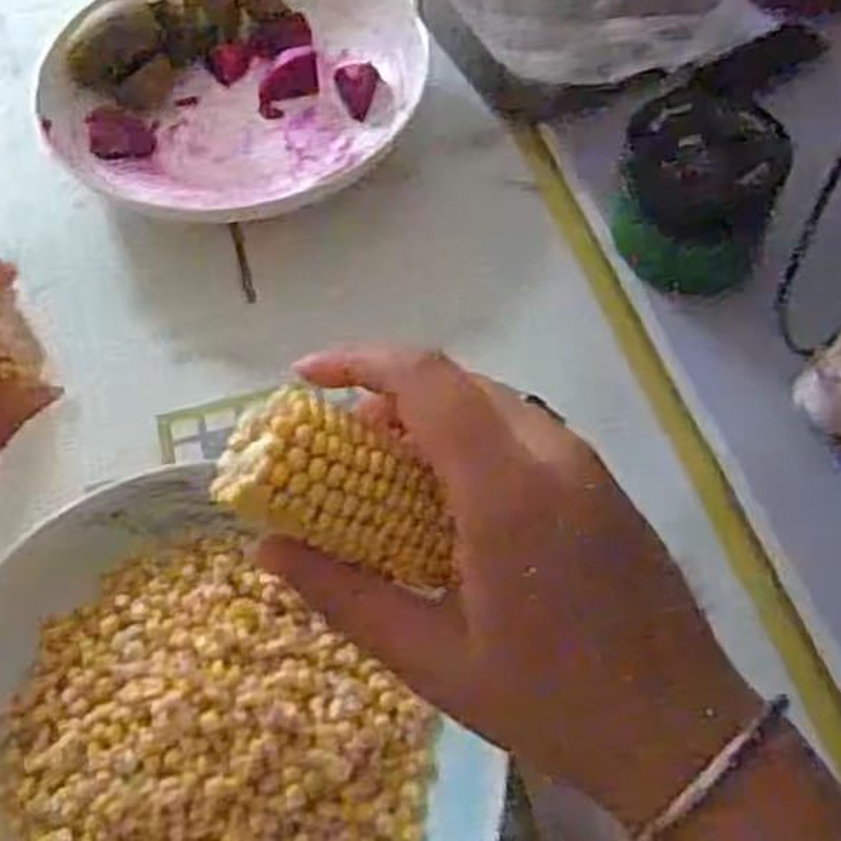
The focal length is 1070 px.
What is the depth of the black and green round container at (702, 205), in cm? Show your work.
Edges: (698, 86), (698, 299)
Real size ~ 9.9 cm
Apparent size = 299 - 86 = 213 px
Depth = focal length * real size / apparent size = 1070 * 9.9 / 213 = 49.7 cm
